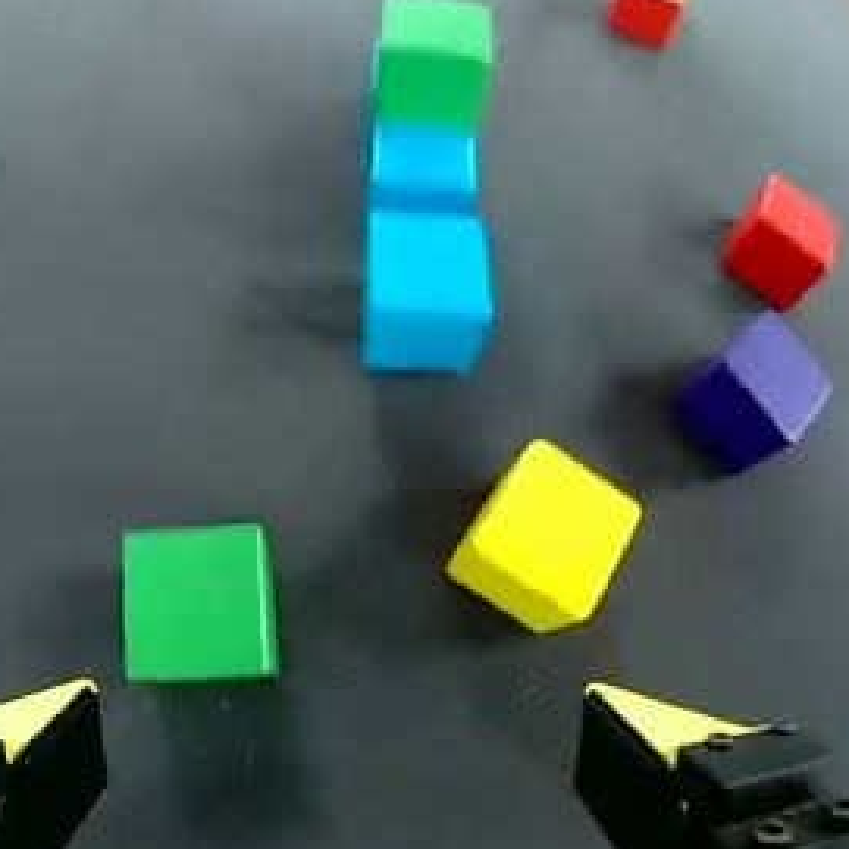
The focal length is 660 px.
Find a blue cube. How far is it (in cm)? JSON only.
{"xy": [427, 305], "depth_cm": 15.6}
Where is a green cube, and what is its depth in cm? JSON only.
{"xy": [198, 581], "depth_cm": 13.3}
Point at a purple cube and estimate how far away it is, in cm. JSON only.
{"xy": [756, 399], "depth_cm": 15.0}
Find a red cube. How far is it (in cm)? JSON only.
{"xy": [784, 242], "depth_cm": 17.4}
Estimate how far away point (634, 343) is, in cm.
18.8
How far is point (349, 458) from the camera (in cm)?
17.3
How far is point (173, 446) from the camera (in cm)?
17.3
